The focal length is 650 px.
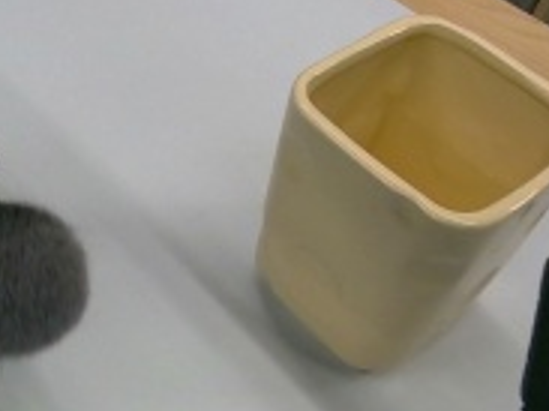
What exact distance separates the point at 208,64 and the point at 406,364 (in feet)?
0.690

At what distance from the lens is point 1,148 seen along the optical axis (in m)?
0.330

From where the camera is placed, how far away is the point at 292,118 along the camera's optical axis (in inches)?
8.70

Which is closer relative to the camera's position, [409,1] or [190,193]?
[190,193]

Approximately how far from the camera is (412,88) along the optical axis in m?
0.277

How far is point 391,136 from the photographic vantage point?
29.5 cm

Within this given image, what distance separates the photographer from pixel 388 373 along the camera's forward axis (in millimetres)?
280

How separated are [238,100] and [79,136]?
0.093 m

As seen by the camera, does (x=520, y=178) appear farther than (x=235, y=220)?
No

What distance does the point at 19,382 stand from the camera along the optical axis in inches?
9.90

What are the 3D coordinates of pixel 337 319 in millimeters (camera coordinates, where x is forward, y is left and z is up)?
(257, -24, -45)

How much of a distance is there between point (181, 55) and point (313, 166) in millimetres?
203

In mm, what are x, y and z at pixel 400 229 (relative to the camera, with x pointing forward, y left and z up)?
(205, -37, -8)

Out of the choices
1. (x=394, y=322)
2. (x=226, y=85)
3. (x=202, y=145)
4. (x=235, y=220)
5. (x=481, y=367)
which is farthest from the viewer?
(x=226, y=85)

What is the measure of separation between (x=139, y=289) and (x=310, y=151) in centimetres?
11.4

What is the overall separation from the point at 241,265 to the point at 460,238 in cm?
12.8

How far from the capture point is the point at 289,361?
277 millimetres

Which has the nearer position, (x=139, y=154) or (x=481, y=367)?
(x=481, y=367)

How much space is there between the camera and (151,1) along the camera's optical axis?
1.396ft

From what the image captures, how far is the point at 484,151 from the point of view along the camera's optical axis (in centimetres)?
26.8

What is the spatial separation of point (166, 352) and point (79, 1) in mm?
257

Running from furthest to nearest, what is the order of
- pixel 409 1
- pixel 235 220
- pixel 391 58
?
pixel 409 1 → pixel 235 220 → pixel 391 58

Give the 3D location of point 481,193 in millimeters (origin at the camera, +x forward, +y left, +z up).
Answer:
(277, -82, 4)
